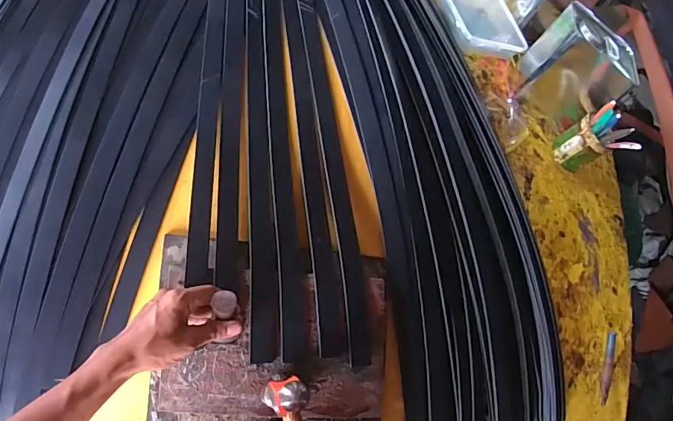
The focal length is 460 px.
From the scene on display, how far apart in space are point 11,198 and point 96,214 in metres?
0.123

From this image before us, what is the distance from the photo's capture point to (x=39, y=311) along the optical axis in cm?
46.3

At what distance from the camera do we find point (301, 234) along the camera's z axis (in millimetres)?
595

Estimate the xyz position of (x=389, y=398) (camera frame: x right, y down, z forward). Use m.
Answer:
(0.080, 0.243, 0.575)

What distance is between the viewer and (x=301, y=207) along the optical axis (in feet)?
2.026

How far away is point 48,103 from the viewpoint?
1.807ft

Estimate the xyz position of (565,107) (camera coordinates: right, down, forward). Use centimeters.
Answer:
(48.2, -22.4, 84.8)

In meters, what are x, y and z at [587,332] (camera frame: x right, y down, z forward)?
(0.475, 0.187, 0.729)

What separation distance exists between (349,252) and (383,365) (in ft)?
0.501

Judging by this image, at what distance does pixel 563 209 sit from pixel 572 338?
0.761 feet

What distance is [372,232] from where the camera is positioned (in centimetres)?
63.5

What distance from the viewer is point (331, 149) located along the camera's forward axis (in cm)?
67.0

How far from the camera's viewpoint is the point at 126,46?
2.048 ft

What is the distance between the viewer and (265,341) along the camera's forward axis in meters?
0.521

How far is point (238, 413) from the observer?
1.647 feet
